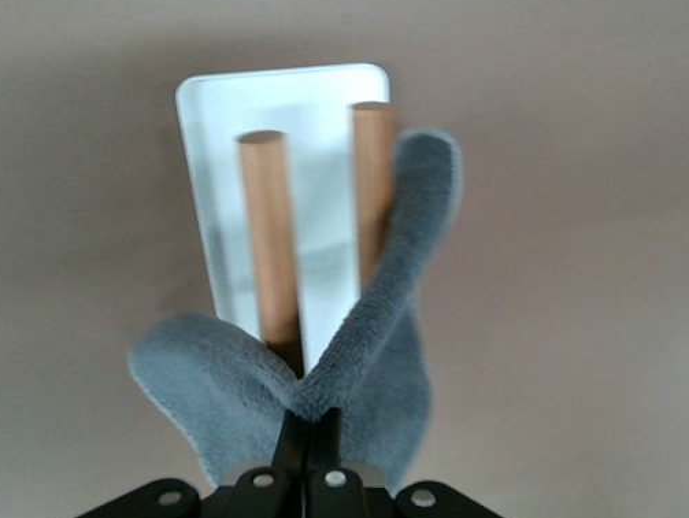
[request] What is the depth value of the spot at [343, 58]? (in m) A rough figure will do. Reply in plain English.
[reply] Seen from the camera, the spot at [343, 58] lies at a depth of 0.26 m.
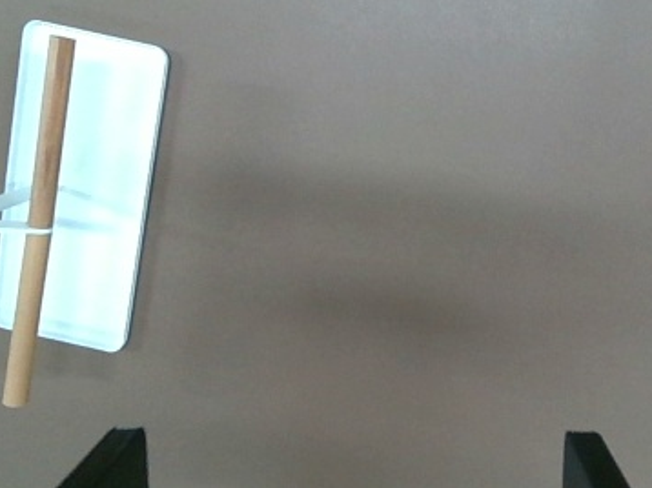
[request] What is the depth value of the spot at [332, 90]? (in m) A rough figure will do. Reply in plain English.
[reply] Seen from the camera, the spot at [332, 90] lies at a depth of 0.50 m.
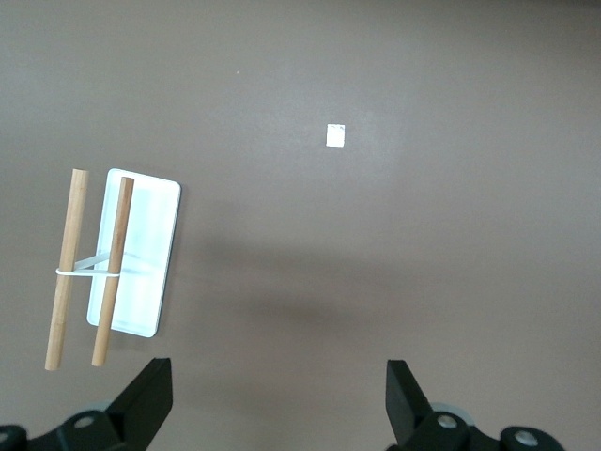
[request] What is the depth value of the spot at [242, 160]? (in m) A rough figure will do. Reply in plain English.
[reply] Seen from the camera, the spot at [242, 160] lies at a depth of 0.51 m.
